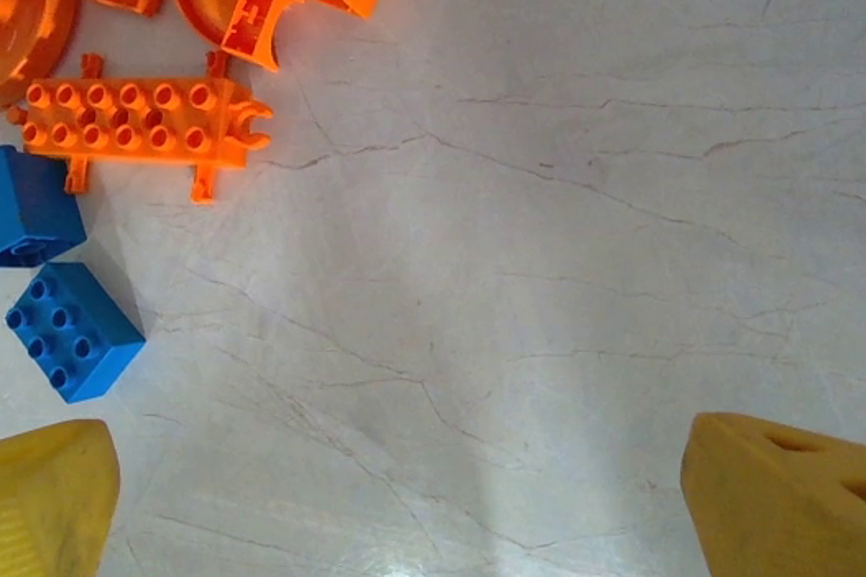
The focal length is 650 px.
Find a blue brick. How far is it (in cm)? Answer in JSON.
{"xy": [69, 323], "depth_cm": 24.6}
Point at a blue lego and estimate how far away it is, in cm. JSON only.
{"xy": [18, 219], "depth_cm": 24.8}
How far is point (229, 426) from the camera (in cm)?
24.6
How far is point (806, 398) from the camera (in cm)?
18.7
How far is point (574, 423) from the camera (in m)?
0.206
